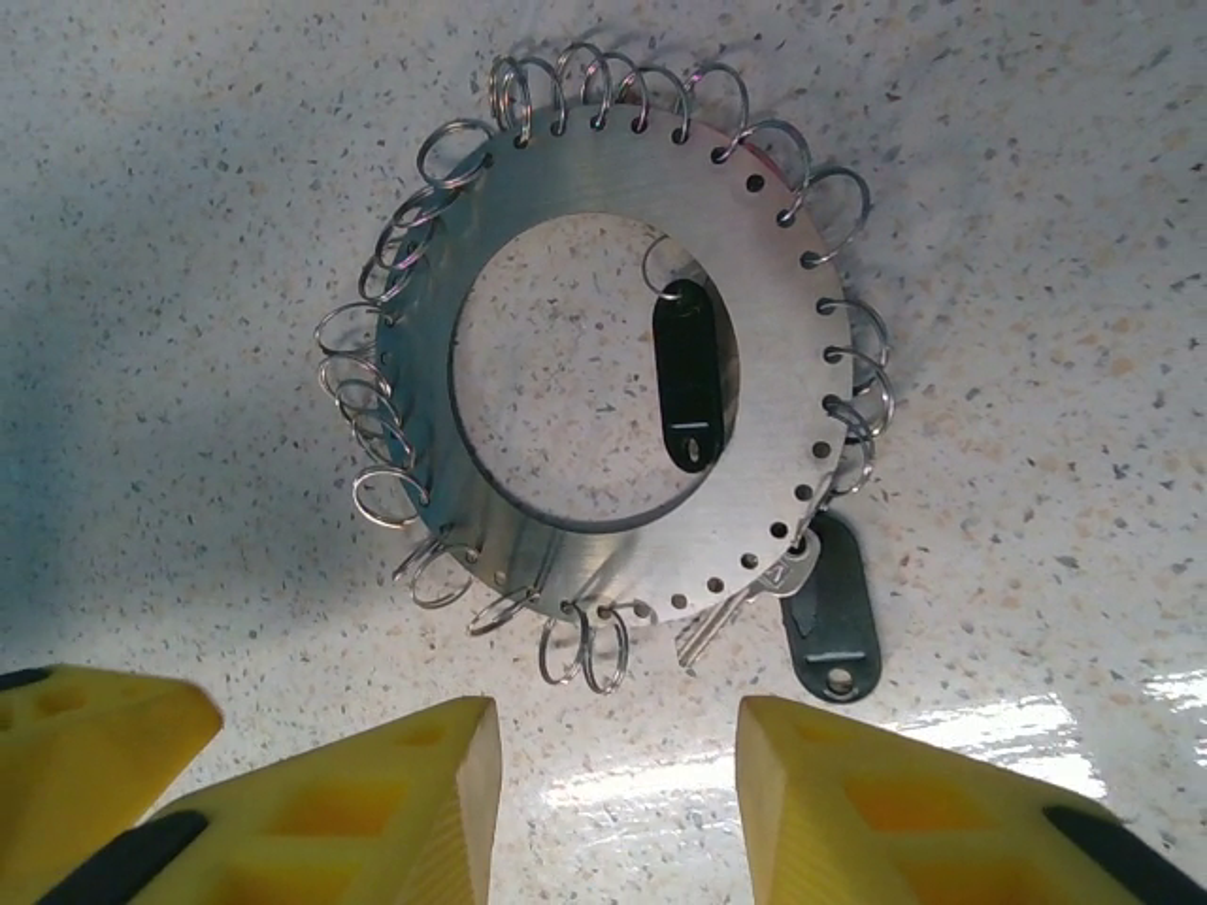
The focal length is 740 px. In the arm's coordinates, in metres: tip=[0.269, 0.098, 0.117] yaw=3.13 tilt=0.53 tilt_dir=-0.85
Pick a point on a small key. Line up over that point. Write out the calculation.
Small key: pixel (789, 570)
Where the gripper would land: (762, 567)
Gap right in the picture ≈ 0.007 m
Gap up in the picture ≈ -0.001 m
Picture right, in the arm's axes = (cos(yaw), sin(yaw)) = (cos(3.13), sin(3.13)) = (-1.000, 0.012)
Picture up, in the arm's axes = (-sin(yaw), cos(yaw)) = (-0.012, -1.000)
Move = gap right × picture right + gap up × picture up = 0.007 × (-1.000, 0.012) + (-0.001) × (-0.012, -1.000) = (-0.007, 0.001) m
Target = tip + move = (0.269, 0.098) + (-0.007, 0.001) = (0.262, 0.099) m
Distance to move = √((-0.007)² + 0.001²) = 0.007 m
Lined up before moving (within 0.02 m)? 0.007 < 0.02, so yes
